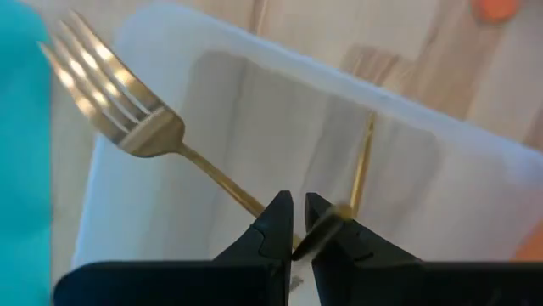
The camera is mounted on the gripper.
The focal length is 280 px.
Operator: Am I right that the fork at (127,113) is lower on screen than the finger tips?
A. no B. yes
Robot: A.
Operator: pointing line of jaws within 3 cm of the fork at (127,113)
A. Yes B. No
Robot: B.
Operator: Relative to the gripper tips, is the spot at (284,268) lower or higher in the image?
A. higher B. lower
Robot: B.
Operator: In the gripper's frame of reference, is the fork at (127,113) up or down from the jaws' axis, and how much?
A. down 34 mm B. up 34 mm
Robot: B.
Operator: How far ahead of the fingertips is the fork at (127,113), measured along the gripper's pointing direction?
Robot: 9 mm
